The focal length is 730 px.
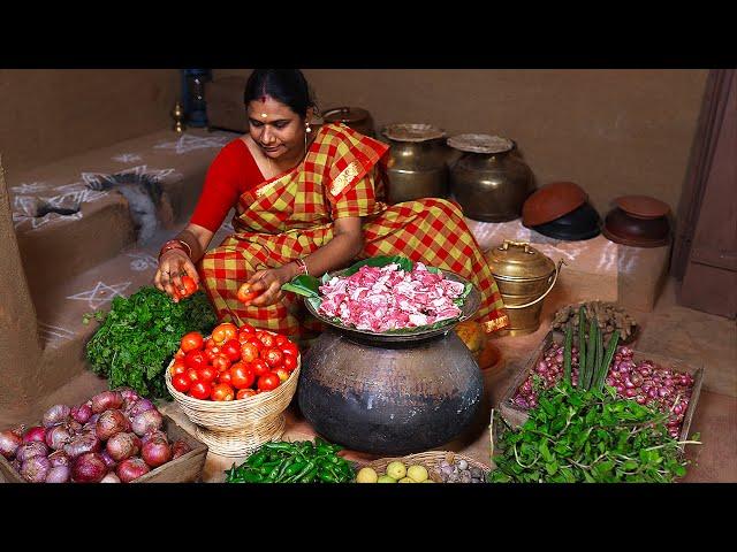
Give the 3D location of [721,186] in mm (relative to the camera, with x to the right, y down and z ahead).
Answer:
(2098, -531, 4340)

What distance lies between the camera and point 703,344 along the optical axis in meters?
4.29

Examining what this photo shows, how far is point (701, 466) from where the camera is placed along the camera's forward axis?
326cm

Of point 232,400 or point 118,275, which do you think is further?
point 118,275

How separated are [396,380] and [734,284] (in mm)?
2701

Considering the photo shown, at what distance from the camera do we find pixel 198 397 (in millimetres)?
2912

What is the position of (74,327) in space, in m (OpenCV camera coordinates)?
(-1.45, 0.25, 3.61)

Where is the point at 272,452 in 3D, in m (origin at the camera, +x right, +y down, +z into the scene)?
(-0.36, 0.67, 2.75)

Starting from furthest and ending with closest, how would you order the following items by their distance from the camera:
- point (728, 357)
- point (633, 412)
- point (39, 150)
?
point (39, 150) → point (728, 357) → point (633, 412)

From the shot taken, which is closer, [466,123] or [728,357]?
[728,357]

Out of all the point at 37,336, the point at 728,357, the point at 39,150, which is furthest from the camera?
the point at 39,150

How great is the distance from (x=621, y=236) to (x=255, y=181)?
2665 mm

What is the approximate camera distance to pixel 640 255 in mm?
4793

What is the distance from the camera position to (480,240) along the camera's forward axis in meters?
5.07

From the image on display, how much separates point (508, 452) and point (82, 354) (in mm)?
2155

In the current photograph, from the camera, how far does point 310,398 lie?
9.99ft

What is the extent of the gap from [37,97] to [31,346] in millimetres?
2365

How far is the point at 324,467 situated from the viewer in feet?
8.82

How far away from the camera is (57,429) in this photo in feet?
9.19

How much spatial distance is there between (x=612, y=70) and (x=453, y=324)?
3.01 metres

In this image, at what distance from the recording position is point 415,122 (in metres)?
5.90

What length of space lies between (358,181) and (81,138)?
282 centimetres

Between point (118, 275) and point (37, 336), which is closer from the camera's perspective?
point (37, 336)
